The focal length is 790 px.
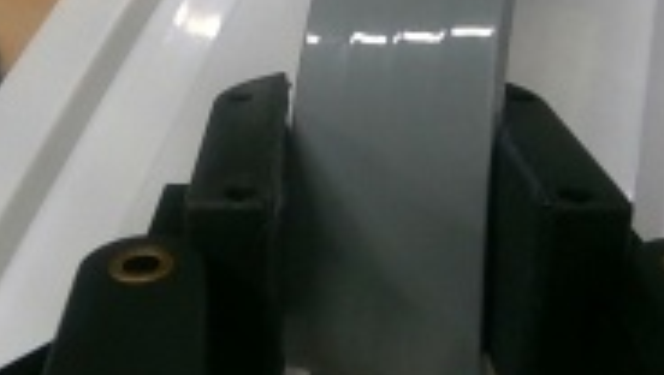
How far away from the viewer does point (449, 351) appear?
8.7 cm

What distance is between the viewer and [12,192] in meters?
0.141

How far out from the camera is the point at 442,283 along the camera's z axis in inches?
3.37

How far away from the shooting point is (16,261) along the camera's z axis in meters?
0.133

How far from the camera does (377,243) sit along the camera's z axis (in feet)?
0.287

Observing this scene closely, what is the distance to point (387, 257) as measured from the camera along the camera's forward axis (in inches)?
3.43

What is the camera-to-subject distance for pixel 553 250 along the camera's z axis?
7.1cm

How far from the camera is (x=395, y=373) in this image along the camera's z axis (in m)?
0.090

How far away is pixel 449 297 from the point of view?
0.086 m
